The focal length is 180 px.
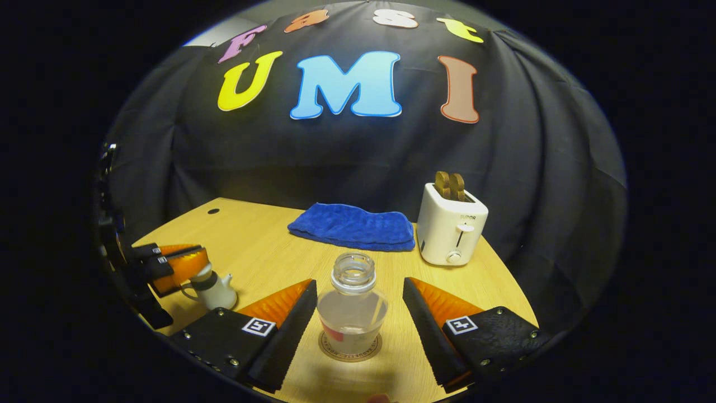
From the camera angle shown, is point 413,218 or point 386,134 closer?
point 386,134

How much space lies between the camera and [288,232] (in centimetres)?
46.2

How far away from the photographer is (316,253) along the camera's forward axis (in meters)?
0.388

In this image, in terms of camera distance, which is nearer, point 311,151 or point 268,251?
point 268,251

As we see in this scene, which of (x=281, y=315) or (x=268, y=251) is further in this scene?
(x=268, y=251)

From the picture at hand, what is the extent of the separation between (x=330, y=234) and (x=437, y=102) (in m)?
0.514

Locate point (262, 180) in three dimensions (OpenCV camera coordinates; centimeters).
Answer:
(-36.0, -10.7, 58.6)

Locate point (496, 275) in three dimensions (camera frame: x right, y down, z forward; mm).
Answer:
(314, 180, 292)

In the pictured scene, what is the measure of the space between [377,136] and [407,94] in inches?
6.98

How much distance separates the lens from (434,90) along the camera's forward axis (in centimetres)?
38.9

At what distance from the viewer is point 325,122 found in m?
0.476

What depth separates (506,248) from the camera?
1.509 ft

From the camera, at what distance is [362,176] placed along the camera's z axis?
523 millimetres

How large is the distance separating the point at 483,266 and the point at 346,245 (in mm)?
339

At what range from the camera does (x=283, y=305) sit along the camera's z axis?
0.301 feet

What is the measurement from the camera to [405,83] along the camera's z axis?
0.394 m

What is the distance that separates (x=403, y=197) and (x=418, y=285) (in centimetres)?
42.5
